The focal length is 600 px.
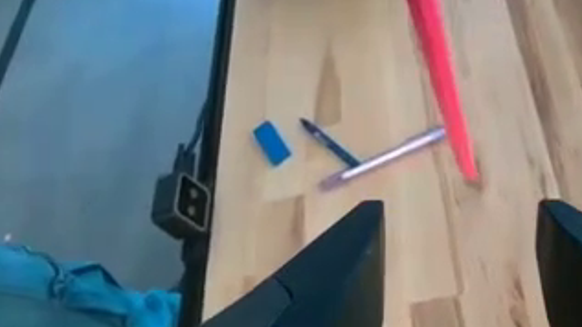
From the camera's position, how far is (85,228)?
1.902 m

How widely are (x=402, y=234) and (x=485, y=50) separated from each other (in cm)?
20.2

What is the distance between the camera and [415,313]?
45.6cm

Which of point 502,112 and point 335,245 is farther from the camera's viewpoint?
point 502,112

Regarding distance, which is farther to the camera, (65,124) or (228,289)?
(65,124)

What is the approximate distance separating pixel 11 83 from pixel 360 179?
7.357 ft

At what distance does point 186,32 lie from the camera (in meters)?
2.210

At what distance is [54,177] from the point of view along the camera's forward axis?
81.75 inches

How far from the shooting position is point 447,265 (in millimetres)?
464

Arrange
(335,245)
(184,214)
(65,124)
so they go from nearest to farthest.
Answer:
1. (335,245)
2. (184,214)
3. (65,124)

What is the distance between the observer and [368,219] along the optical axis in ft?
0.311

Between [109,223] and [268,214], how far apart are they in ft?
4.597

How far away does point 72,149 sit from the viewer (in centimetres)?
211.1

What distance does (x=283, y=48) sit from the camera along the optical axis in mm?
669

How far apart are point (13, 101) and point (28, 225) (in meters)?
0.607

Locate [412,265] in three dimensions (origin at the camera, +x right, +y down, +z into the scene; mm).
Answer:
(99, 82, 477)

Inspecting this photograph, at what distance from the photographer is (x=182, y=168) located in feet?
1.914

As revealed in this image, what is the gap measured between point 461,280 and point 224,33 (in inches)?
16.58

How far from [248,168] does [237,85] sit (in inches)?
4.48

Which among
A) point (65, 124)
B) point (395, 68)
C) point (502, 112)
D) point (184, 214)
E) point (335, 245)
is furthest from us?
point (65, 124)

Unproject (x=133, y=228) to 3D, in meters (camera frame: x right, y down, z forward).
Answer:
(-0.431, 0.181, 1.821)

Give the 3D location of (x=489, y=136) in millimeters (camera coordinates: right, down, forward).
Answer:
(175, -23, 503)

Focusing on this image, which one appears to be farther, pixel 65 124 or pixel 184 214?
pixel 65 124
